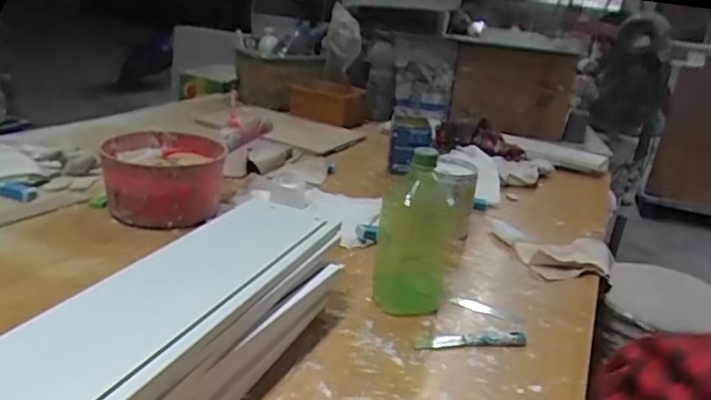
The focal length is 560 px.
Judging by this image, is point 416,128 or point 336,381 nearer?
point 336,381

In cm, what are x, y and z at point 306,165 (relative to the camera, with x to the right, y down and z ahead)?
(-10.2, -7.1, 116.7)

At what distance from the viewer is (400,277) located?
71.5cm

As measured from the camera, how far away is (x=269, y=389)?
0.566 meters

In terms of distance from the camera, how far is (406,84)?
158.4 cm

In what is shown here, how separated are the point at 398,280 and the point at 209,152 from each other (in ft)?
1.458

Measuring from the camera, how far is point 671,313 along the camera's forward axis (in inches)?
52.95

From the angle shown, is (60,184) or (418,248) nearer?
(418,248)

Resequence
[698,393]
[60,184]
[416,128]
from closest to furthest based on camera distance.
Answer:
[698,393] < [60,184] < [416,128]

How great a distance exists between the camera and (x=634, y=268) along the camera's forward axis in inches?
50.87

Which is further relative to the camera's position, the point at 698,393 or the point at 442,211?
the point at 442,211

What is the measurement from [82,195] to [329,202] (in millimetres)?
419

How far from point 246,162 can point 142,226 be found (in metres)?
0.318

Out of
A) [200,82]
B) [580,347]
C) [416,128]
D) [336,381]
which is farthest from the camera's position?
[200,82]

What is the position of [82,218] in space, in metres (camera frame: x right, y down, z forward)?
(-0.424, 0.029, 0.874)

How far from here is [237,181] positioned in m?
1.063

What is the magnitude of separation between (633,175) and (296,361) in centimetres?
178.8

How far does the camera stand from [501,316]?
0.730m

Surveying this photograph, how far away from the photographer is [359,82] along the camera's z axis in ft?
5.166

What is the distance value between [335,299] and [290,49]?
1059mm

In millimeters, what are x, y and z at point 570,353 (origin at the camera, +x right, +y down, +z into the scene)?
(260, 186, 680)

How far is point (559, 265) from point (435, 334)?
0.291 meters

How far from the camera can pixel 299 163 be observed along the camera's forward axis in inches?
46.11
